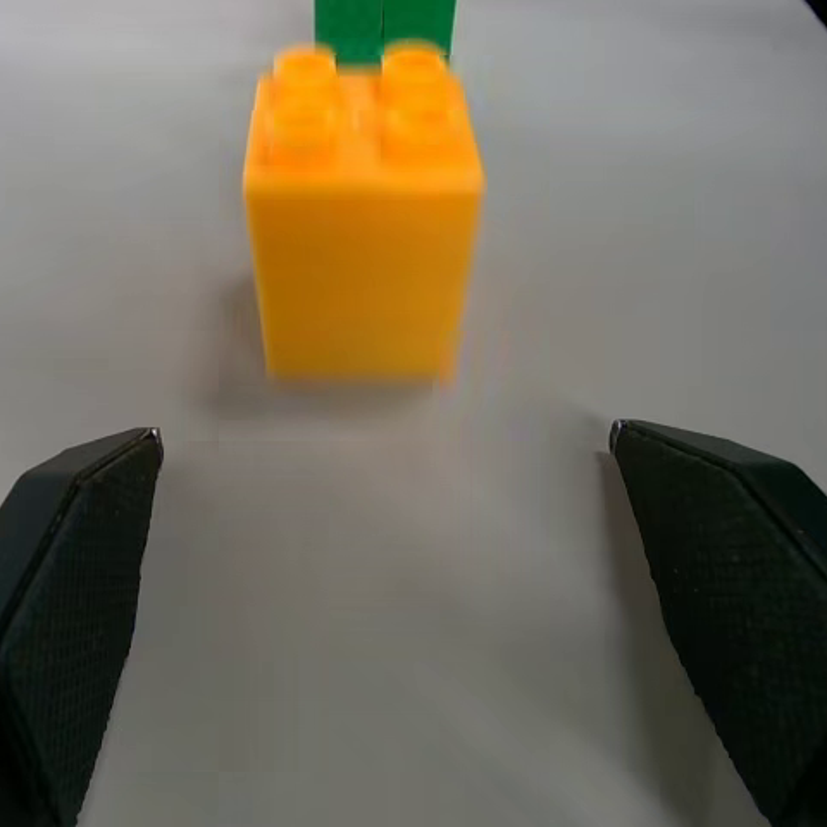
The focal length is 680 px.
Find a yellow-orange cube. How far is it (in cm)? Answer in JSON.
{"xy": [364, 240], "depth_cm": 9.4}
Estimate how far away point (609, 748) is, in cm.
8.0
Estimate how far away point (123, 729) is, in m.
0.08
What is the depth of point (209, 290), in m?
0.13
